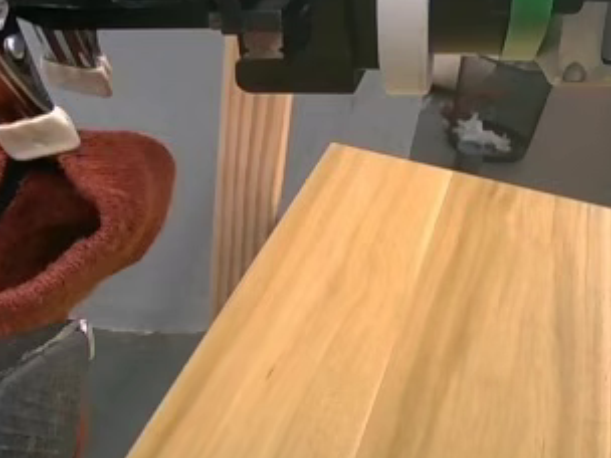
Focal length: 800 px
Operator: What depth would a depth sensor at the camera report for the point at (517,410) in meters? Digits only.
Robot: 0.390
Operator: Please report the distance between the lens and the point at (278,83). Report lengths in meters. Digits only.
Robot: 0.173
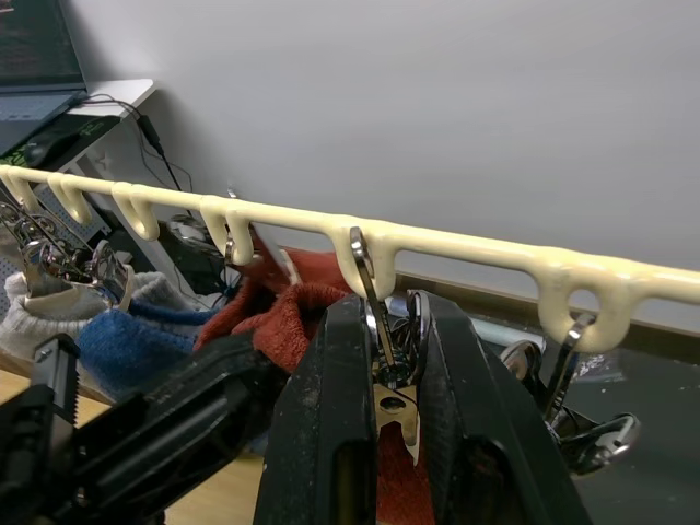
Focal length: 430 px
Operator: What depth would a depth sensor at the camera report for the point at (441,31) in meters? Digits only.
Robot: 0.694
Operator: Please report the distance between the lens and the point at (380,399). Report lengths in meters. Digits only.
Robot: 0.096
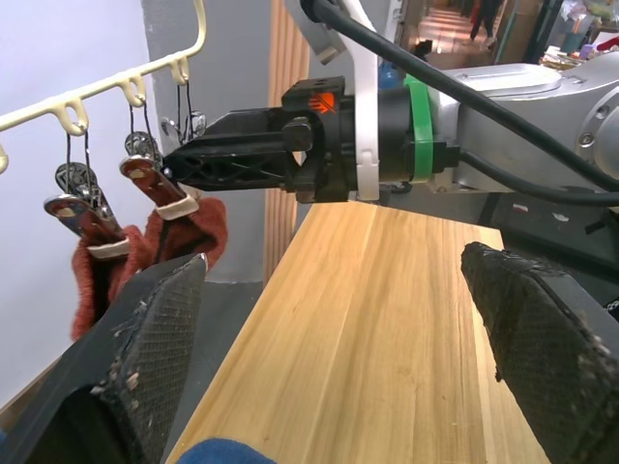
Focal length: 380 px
Operator: What depth would a depth sensor at the camera report for the point at (211,146) in meters? Digits only.
Robot: 0.181
Operator: Please report the distance between the lens and the point at (168,371). Report lengths in meters. Digits only.
Robot: 0.075
